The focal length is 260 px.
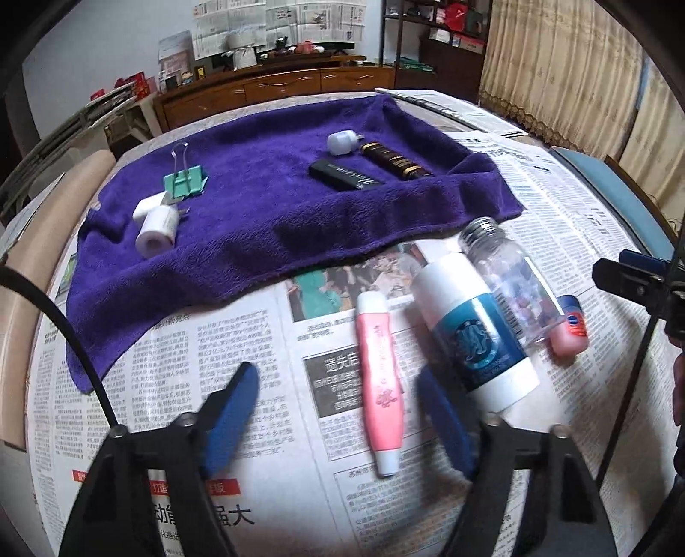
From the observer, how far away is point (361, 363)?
0.125 meters

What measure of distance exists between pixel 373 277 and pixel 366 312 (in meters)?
0.033

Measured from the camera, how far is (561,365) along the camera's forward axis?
0.387ft

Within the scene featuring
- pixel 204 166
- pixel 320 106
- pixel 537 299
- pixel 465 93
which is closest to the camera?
pixel 537 299

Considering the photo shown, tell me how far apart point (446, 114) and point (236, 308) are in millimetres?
448

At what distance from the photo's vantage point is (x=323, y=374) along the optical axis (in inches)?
4.80

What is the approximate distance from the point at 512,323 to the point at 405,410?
2.82 inches

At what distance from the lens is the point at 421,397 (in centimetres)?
10.8

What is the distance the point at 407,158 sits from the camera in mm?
208

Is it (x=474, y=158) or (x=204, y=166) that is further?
(x=204, y=166)

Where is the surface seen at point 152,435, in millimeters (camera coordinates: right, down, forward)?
(-60, 44, 60)

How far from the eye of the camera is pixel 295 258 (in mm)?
146

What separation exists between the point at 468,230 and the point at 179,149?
0.970ft

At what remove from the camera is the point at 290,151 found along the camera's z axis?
234 millimetres

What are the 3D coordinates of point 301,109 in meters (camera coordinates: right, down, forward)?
(-0.044, -0.220, 0.248)

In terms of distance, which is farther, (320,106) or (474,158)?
(320,106)

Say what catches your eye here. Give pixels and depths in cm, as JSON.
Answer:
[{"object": "pink tube", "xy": [380, 377], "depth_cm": 11.0}, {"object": "newspaper", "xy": [223, 369], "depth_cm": 12.2}]

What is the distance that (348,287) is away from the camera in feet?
0.488
